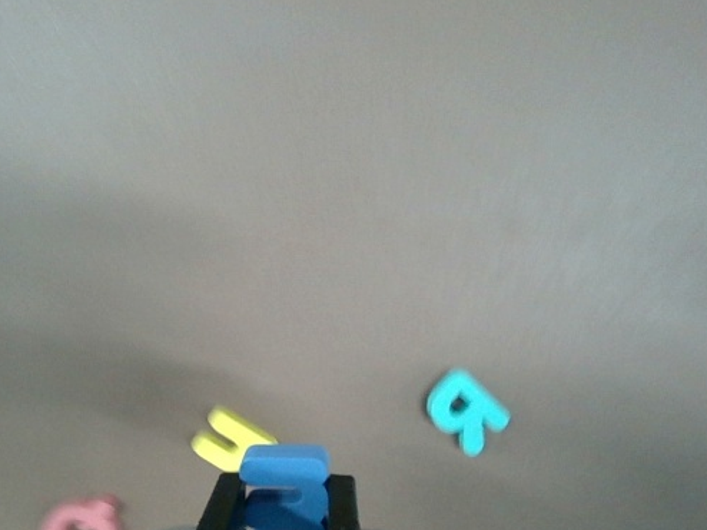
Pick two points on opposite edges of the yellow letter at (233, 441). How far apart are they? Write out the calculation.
Actual size ≈ 2.5 cm
Edges: (217, 467), (247, 421)
Apparent size = √((247 − 217)² + (467 − 421)²) = 55 px
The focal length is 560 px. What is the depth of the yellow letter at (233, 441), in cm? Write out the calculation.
Depth = focal length × actual size / apparent size = 560 × 2.5 / 55 = 25.5 cm
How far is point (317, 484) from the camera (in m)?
0.145
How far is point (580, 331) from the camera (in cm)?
25.2
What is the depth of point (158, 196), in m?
0.240
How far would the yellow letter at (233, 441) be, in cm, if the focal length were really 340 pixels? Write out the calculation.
Depth = focal length × actual size / apparent size = 340 × 2.5 / 55 = 15.5 cm
